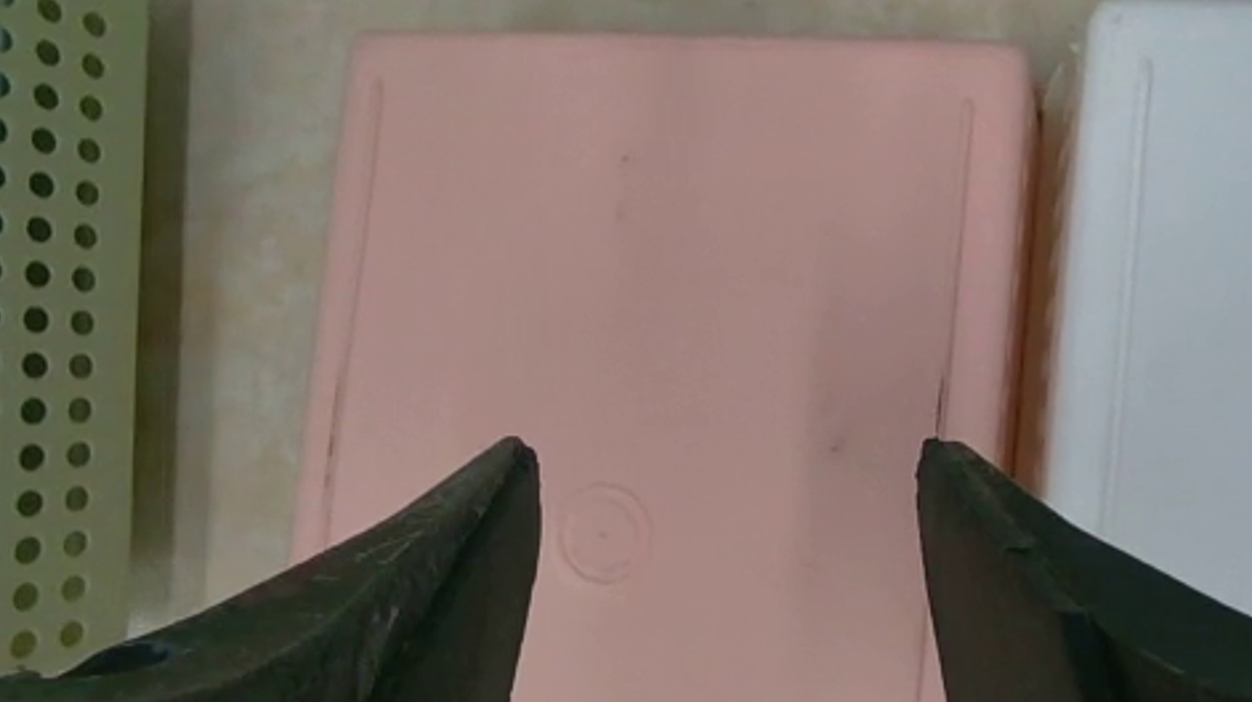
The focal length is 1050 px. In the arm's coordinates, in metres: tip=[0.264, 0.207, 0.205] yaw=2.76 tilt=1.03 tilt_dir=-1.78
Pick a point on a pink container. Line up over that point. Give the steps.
Pink container: pixel (716, 267)
Where the gripper would land: (859, 460)
Offset right in the image ≈ -0.036 m
Offset up in the image ≈ 0.049 m
Image right, in the arm's axes = (cos(yaw), sin(yaw)) = (cos(2.76), sin(2.76)) = (-0.928, 0.372)
Image up, in the arm's axes = (-sin(yaw), cos(yaw)) = (-0.372, -0.928)
Move = offset right × image right + offset up × image up = -0.036 × (-0.928, 0.372) + 0.049 × (-0.372, -0.928) = (0.015, -0.059) m
New position = tip + move = (0.264, 0.207) + (0.015, -0.059) = (0.279, 0.148) m
Length of the move = √(0.015² + (-0.059)²) = 0.061 m
Lined up before the move (within 0.02 m)? 0.061 ≥ 0.02, so no
